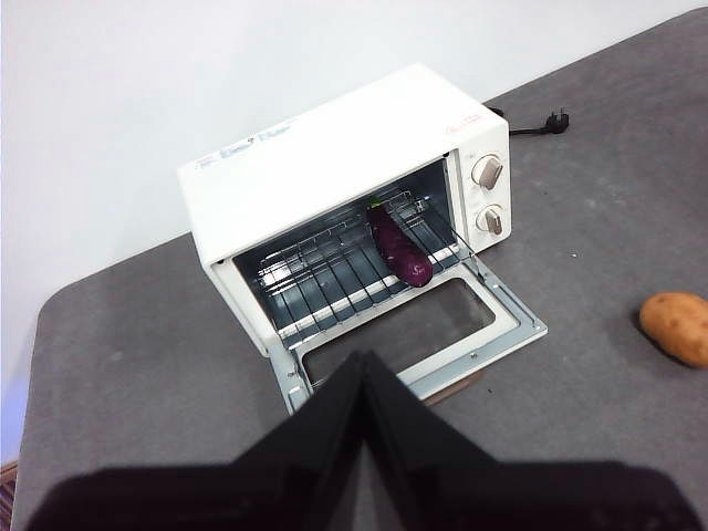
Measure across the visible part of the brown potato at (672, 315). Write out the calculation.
Physical size ~ 6.6 cm
Edges: (672, 292), (672, 356)
Size in pixels = 356 - 292 = 64 px
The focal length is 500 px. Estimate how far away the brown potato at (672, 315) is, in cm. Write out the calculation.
Distance = focal length * physical size / size in pixels = 500 * 6.6 / 64 = 51.6 cm
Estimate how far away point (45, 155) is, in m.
0.742
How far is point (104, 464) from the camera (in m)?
0.615
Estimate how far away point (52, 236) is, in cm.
82.0
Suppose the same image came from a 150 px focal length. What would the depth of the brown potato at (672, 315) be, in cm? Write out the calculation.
Distance = focal length * physical size / size in pixels = 150 * 6.6 / 64 = 15.5 cm
